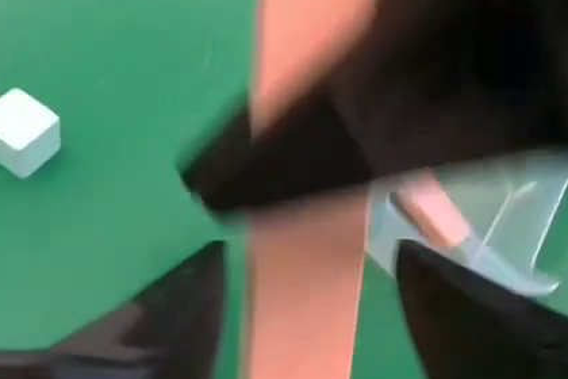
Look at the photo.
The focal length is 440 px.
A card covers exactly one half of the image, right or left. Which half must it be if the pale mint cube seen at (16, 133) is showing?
right
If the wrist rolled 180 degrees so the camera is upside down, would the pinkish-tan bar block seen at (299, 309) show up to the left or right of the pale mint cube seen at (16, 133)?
left
